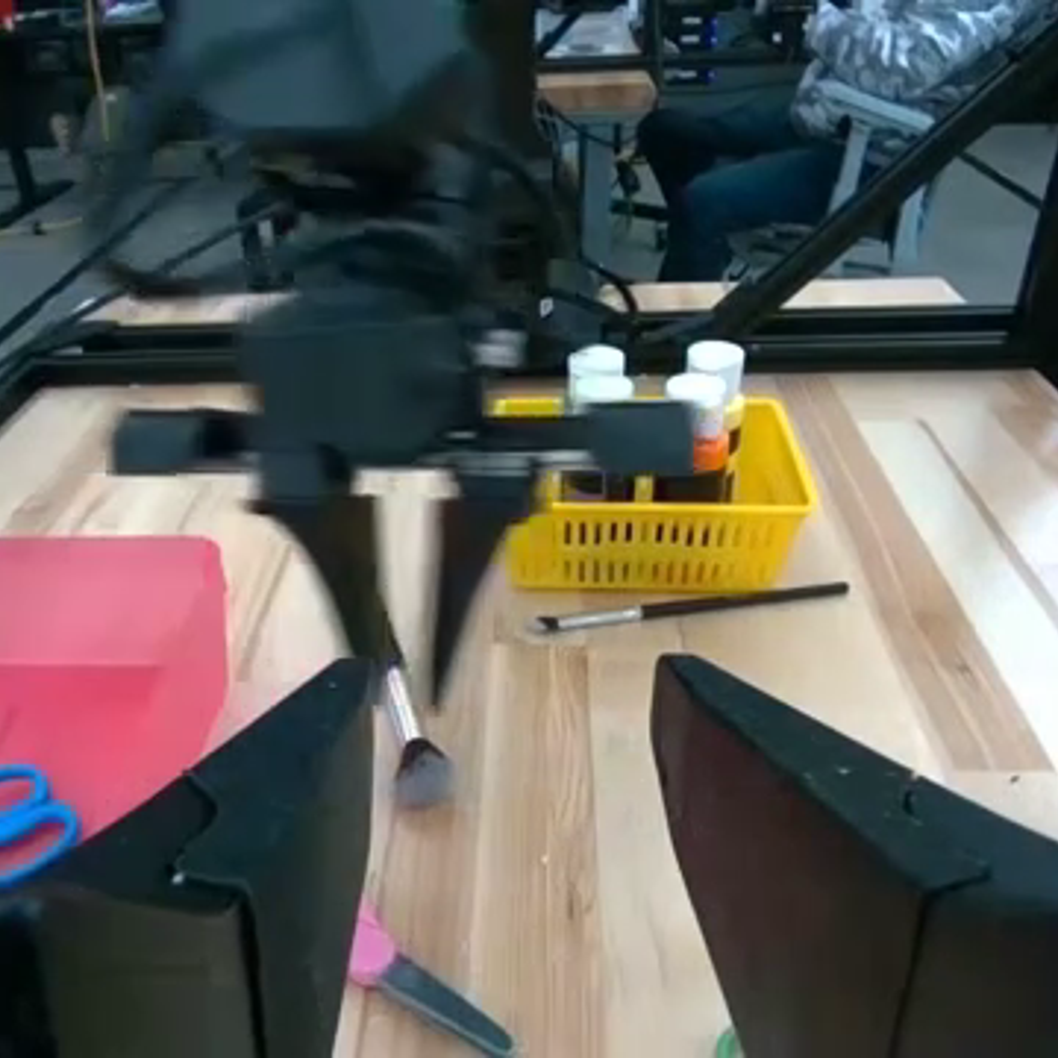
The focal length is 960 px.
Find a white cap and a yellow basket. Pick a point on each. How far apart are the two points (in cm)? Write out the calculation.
White cap: pixel (712, 357), depth ~ 45.5 cm
Yellow basket: pixel (589, 545), depth ~ 45.2 cm
Difference across the image ~ 10.8 cm
Depth difference = 45.5 - 45.2 = 0.3 cm
Distance = sqrt(difference across the image**2 + depth difference**2) = sqrt(10.8**2 + 0.3**2) = 10.8 cm
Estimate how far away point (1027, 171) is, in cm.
356.0
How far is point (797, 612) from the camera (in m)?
0.455
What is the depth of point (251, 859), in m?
0.061
